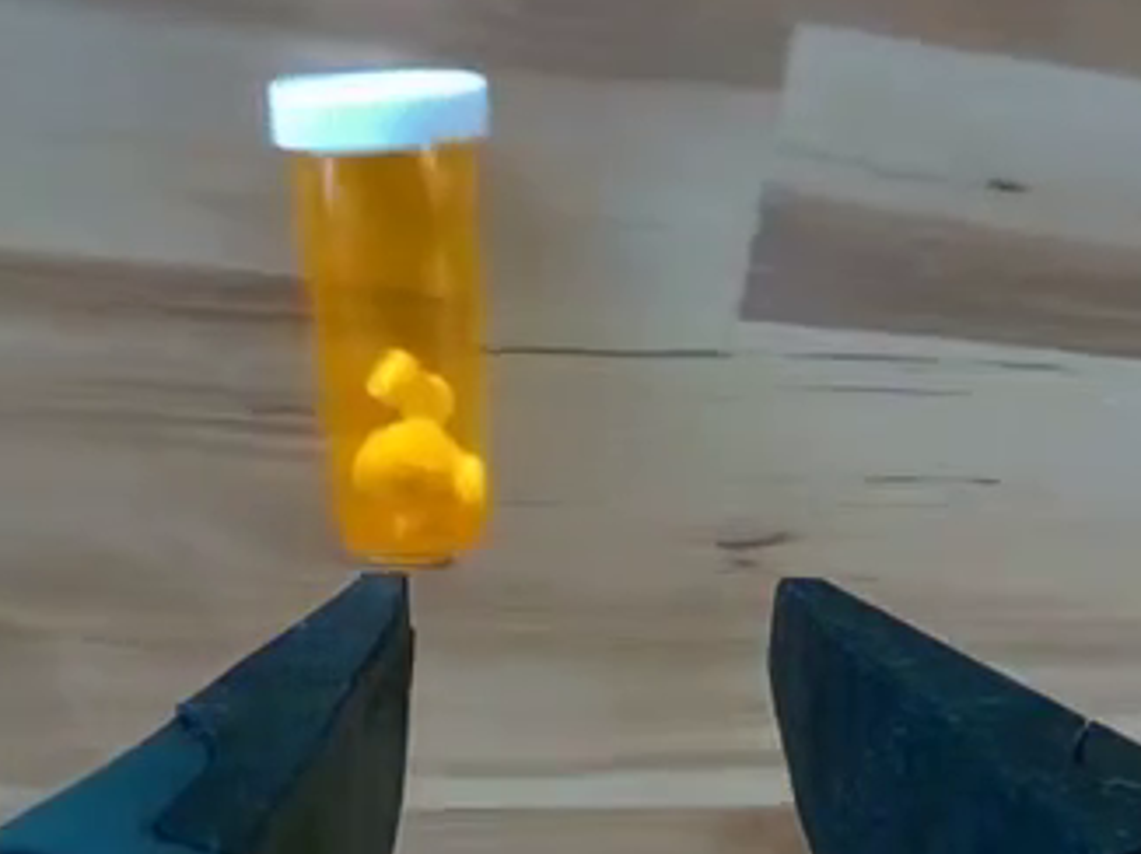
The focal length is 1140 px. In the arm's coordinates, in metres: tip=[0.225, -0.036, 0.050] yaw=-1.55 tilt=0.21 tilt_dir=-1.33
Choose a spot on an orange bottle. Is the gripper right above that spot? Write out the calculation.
Orange bottle: pixel (379, 131)
Going straight down, the gripper lands at: (494, 445)
Offset right in the picture: about -0.016 m
Offset up in the picture: about 0.045 m
Picture right, in the arm's axes = (cos(yaw), sin(yaw)) = (cos(-1.55), sin(-1.55)) = (0.021, -1.000)
Picture up, in the arm's axes = (-sin(yaw), cos(yaw)) = (1.000, 0.021)
Move = offset right * picture right + offset up * picture up = -0.016 * (0.021, -1.000) + 0.045 * (1.000, 0.021) = (0.045, 0.017) m
Goal = tip + move = (0.225, -0.036) + (0.045, 0.017) = (0.270, -0.019) m
Distance to move = sqrt(0.045^2 + 0.017^2) = 0.048 m
Lined up (within 0.02 m)? 0.048 >= 0.02, so no
